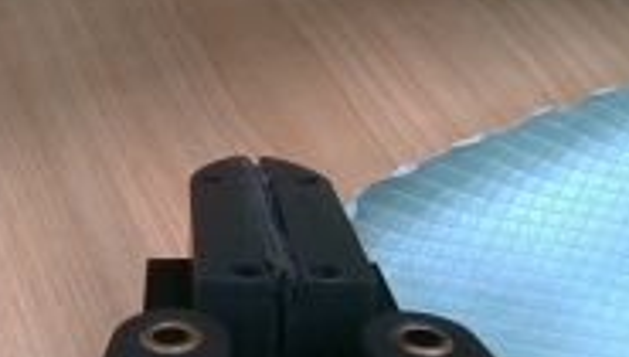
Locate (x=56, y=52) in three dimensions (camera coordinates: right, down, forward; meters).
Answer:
(-0.055, -0.027, 0.151)

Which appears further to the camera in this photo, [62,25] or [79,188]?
[62,25]

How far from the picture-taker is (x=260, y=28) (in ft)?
0.540

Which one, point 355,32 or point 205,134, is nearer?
point 205,134

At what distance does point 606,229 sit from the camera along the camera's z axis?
0.150 m

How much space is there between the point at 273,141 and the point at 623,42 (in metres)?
0.088

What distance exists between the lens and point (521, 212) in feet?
0.485

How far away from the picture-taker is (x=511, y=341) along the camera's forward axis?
5.23 inches

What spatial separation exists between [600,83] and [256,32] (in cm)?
7.5

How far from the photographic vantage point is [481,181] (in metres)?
0.149

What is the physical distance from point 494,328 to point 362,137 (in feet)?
0.145

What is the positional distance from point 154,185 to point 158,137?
0.44 inches

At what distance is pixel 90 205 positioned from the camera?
0.132 metres

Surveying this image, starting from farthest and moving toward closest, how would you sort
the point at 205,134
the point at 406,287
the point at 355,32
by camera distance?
the point at 355,32 > the point at 205,134 > the point at 406,287

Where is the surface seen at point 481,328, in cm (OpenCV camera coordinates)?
(2.8, 2.5, 13.1)

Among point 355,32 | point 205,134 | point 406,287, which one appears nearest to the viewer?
point 406,287

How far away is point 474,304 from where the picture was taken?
0.444 feet

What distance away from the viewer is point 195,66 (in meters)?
0.155

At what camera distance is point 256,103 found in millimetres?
152

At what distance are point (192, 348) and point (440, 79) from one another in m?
0.110

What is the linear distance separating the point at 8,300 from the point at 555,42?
0.131 meters

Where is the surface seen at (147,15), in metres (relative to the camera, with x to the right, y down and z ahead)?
(-0.037, -0.036, 0.161)
